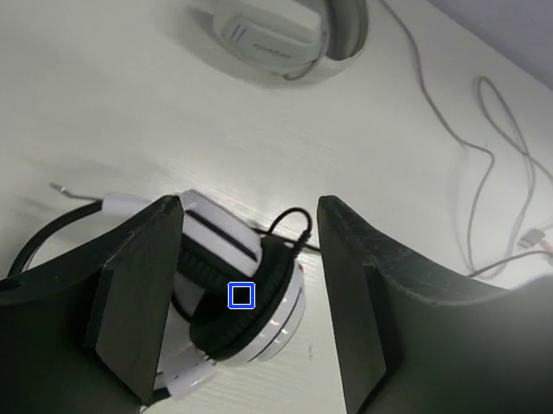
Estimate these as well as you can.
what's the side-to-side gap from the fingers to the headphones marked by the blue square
The arm's lateral step to align the jaws with the headphones marked by the blue square is 0.4 inches left.
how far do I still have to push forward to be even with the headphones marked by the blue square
Ignoring sideways offset, the headphones marked by the blue square is ahead of the fingertips along the approach axis by 1.3 inches.
